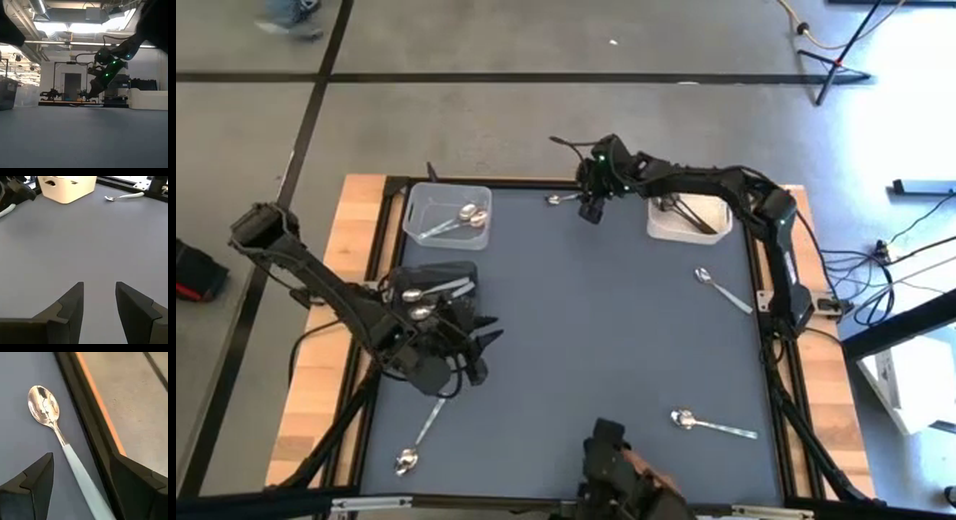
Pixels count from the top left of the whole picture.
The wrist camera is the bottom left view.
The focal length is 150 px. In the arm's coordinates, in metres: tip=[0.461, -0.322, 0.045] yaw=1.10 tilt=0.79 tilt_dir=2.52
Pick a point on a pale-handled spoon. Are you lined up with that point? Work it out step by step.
Pale-handled spoon: at (52, 417)
Where the gripper would land if it went straight down: (72, 470)
Gap right in the image ≈ -0.020 m
Gap up in the image ≈ 0.049 m
Image right, in the arm's axes = (cos(yaw), sin(yaw)) = (cos(1.10), sin(1.10)) = (0.454, 0.891)
Image up, in the arm's axes = (-sin(yaw), cos(yaw)) = (-0.891, 0.454)
Move = gap right * image right + gap up * image up = -0.020 * (0.454, 0.891) + 0.049 * (-0.891, 0.454) = (-0.053, 0.004) m
Target = tip + move = (0.461, -0.322) + (-0.053, 0.004) = (0.408, -0.318) m
Distance to move = sqrt((-0.053)^2 + 0.004^2) = 0.053 m
Lined up (within 0.02 m)? 0.053 >= 0.02, so no
